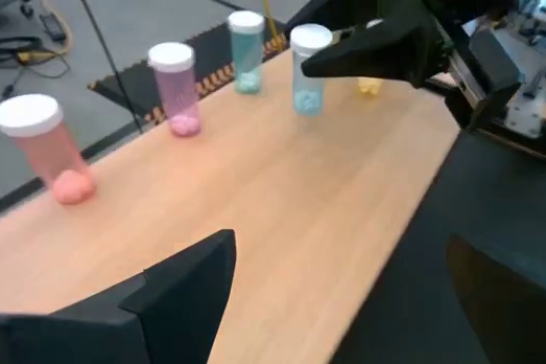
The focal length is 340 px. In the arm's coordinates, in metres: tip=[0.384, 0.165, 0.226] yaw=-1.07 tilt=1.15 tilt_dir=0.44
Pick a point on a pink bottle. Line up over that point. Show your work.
Pink bottle: pixel (28, 114)
Going straight down, the gripper lands at: (312, 346)
Gap right in the picture ≈ -0.147 m
Gap up in the picture ≈ 0.078 m
Picture right, in the arm's axes = (cos(yaw), sin(yaw)) = (cos(-1.07), sin(-1.07)) = (0.480, -0.877)
Picture up, in the arm's axes = (-sin(yaw), cos(yaw)) = (0.877, 0.480)
Move = gap right × picture right + gap up × picture up = -0.147 × (0.480, -0.877) + 0.078 × (0.877, 0.480) = (-0.002, 0.166) m
Target = tip + move = (0.384, 0.165) + (-0.002, 0.166) = (0.382, 0.331) m
Length of the move = √((-0.002)² + 0.166²) = 0.166 m
Lined up before the move (within 0.02 m)? 0.166 ≥ 0.02, so no
